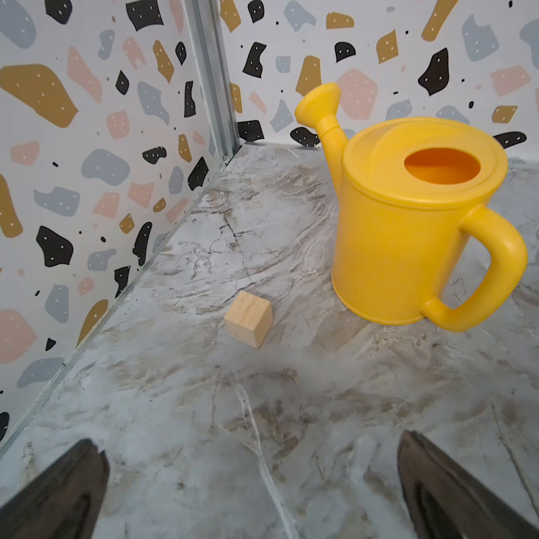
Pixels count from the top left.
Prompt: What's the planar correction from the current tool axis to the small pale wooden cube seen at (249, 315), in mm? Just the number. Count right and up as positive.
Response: (-2, -47)

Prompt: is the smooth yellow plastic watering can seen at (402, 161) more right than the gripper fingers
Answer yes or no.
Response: Yes

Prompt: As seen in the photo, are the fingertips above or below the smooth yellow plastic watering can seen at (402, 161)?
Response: Below

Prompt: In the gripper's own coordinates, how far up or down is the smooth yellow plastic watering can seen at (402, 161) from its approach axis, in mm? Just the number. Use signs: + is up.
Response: 65

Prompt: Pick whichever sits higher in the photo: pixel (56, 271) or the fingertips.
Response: Pixel (56, 271)

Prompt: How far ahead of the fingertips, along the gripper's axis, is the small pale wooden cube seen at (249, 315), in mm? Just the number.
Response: 146

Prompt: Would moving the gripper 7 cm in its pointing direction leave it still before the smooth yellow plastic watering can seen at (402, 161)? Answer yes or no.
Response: Yes

